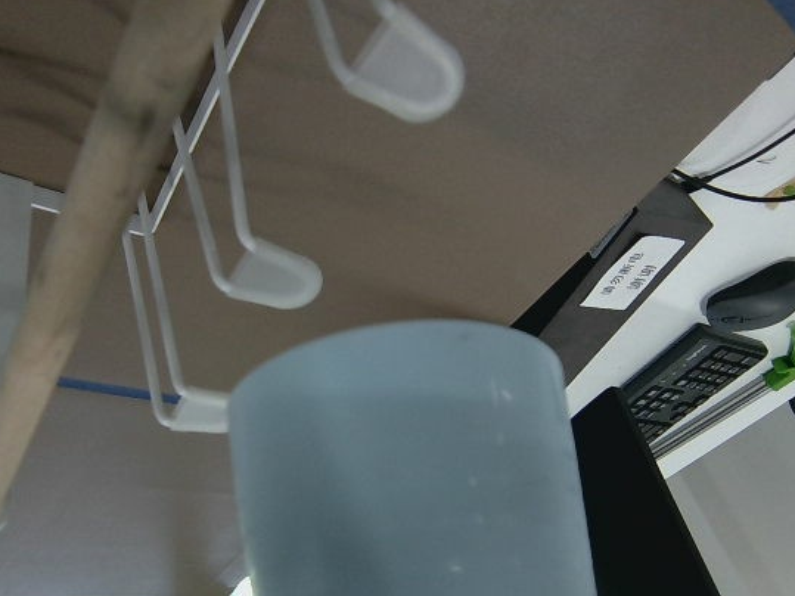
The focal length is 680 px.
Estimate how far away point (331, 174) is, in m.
0.36
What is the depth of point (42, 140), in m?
0.30
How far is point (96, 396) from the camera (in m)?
0.45
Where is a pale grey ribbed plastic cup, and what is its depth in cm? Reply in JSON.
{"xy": [404, 459], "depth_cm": 11.6}
